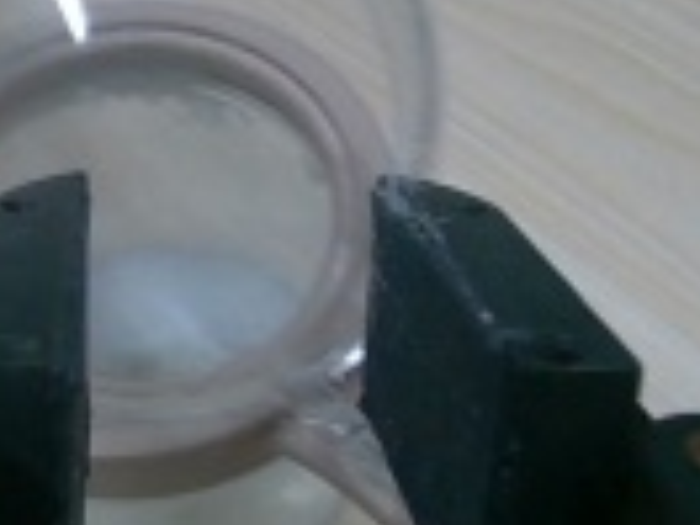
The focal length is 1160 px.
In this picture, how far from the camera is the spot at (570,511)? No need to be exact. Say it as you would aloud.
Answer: eight centimetres
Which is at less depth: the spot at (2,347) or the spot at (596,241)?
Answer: the spot at (2,347)
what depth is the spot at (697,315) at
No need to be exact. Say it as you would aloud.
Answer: twenty-seven centimetres
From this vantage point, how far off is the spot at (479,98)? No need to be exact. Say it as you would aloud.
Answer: thirty centimetres
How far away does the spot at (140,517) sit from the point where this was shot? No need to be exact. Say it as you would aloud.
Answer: twenty-four centimetres
